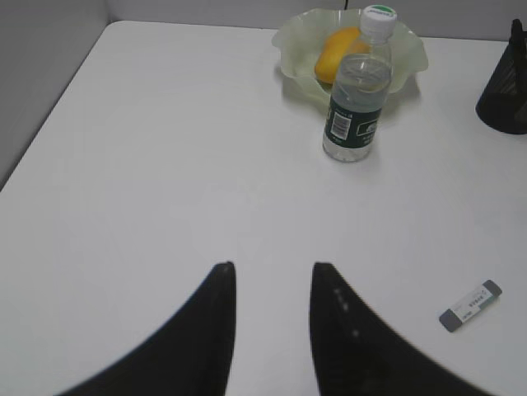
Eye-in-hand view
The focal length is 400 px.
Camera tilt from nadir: 39 deg
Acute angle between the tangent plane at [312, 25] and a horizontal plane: 57 deg
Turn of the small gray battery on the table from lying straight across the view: 32 deg
